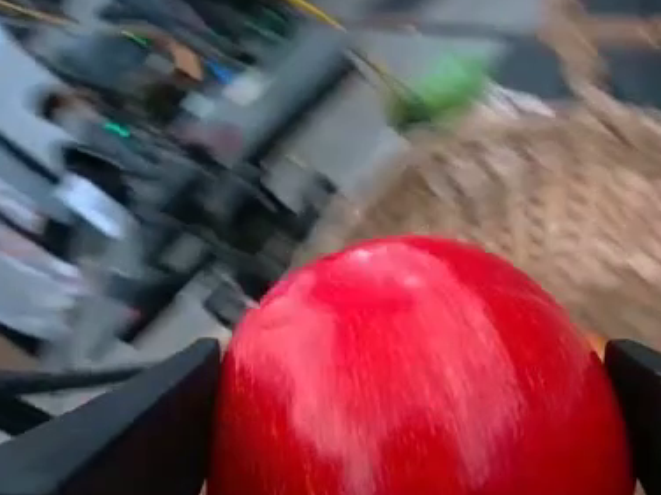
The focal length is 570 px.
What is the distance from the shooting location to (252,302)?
0.570m

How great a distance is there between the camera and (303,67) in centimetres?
109.9

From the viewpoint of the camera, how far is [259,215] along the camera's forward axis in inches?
22.67

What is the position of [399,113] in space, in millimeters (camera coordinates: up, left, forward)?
(148, -78, 632)

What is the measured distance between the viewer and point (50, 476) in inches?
2.33

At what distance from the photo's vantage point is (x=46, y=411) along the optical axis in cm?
75.4

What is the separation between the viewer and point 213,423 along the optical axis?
94 mm

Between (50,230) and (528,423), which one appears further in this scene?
(50,230)

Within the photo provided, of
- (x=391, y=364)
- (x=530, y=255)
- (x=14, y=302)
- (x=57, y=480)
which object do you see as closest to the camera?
(x=57, y=480)

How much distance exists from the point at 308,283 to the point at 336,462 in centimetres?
3.1

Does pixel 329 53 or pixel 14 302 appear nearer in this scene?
pixel 329 53

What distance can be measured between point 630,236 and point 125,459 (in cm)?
40.6

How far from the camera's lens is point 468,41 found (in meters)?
3.153

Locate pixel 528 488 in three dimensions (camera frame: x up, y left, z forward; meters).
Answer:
(-0.032, -0.027, 0.074)

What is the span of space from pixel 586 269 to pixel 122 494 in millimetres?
437

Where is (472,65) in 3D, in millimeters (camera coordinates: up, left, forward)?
(191, -150, 596)

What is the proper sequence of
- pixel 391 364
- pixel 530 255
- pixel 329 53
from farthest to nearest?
1. pixel 329 53
2. pixel 530 255
3. pixel 391 364

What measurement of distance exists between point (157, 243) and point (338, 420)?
117.6 centimetres

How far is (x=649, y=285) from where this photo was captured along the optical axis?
40.3 cm

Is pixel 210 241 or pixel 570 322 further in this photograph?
pixel 210 241

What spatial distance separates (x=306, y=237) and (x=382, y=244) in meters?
0.478

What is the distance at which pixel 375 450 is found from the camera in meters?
0.075
